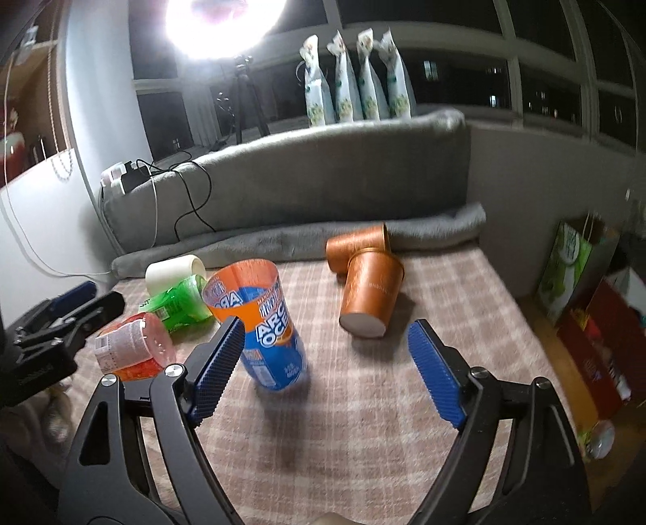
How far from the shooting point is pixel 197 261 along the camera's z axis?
1.265 feet

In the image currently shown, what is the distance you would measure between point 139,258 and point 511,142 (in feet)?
2.651

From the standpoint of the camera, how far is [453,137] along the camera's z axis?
330 millimetres

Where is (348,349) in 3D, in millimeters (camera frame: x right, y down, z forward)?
(27, 104, 261)

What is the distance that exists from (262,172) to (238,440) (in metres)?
0.387

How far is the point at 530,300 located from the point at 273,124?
123.3 centimetres

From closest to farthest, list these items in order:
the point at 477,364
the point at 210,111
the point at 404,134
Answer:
the point at 477,364 → the point at 404,134 → the point at 210,111

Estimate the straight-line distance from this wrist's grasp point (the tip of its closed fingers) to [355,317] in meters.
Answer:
0.124

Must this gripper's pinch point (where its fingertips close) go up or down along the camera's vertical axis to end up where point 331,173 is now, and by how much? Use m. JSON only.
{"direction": "up", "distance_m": 0.170}

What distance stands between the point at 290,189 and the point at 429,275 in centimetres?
26.3

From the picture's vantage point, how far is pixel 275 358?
0.197 metres

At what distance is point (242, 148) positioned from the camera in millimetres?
387

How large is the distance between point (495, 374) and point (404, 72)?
0.550 m

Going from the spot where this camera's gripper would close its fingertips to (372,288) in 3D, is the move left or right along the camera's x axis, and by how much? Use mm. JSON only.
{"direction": "right", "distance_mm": 50}

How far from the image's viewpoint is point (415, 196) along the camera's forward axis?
40.0 centimetres

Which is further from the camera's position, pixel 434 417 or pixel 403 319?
pixel 403 319

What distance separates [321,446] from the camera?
171 millimetres

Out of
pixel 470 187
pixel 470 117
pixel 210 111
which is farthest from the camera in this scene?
pixel 210 111

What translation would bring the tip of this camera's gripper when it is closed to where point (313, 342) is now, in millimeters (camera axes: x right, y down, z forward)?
(-14, 65, 148)

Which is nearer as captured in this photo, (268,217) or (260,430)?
(260,430)

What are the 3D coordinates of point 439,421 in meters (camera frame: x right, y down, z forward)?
(0.103, 0.148, 0.167)

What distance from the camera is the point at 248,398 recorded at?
8.78 inches

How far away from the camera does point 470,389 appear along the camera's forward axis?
0.064 metres

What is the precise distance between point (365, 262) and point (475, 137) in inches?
11.63

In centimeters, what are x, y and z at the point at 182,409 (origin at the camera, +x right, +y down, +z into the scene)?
(-4.3, 4.6, 5.5)

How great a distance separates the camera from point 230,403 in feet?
0.715

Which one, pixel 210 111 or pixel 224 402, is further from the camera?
pixel 210 111
